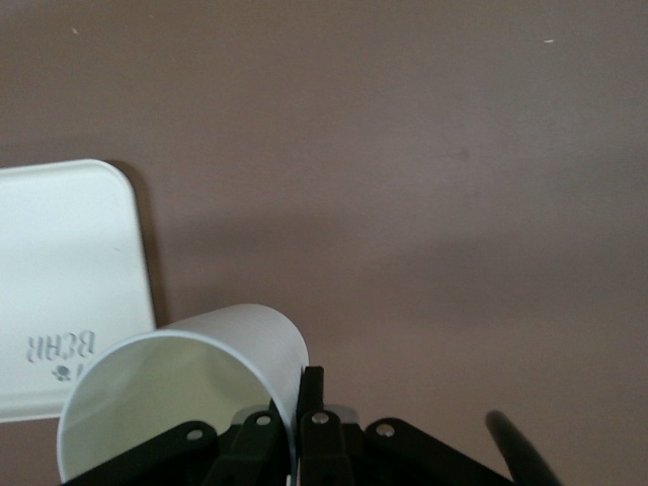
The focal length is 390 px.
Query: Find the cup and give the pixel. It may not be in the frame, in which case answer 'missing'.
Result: 192,376
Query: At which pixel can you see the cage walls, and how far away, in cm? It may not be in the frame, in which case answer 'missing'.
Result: missing
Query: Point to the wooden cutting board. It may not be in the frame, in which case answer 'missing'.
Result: missing
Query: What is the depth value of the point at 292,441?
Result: 12.6 centimeters.
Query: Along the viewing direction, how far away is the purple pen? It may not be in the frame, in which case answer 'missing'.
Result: missing
